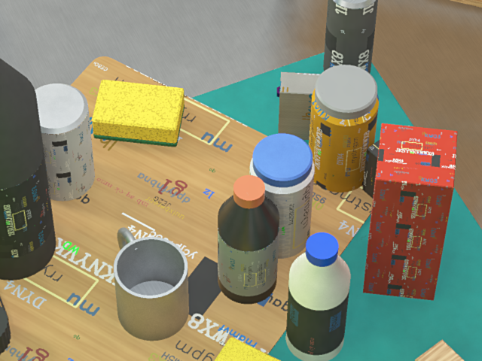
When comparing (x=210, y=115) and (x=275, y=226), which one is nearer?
(x=275, y=226)

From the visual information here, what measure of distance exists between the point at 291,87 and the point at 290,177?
175 millimetres

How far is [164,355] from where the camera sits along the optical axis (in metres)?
1.710

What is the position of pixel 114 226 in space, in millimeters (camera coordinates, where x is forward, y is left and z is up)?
(1804, 132, -47)

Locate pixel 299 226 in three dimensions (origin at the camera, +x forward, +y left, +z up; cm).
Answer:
(173.7, -5.8, -4.6)

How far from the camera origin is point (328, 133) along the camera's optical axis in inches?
68.95

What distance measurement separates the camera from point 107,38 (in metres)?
3.152

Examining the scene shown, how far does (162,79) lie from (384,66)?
0.400 metres

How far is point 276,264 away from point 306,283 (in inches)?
4.43

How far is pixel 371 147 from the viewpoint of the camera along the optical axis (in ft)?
5.831

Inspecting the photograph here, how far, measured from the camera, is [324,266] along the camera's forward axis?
1597 mm

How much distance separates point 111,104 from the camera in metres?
1.860

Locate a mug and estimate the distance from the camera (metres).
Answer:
[151, 277], 1.753 metres

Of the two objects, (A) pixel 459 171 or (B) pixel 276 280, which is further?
(A) pixel 459 171

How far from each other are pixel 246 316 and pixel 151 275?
0.104 meters

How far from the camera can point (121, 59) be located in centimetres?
312.2

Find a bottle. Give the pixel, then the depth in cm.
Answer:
(248, 243), 166.1 cm

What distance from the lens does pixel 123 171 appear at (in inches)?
72.70
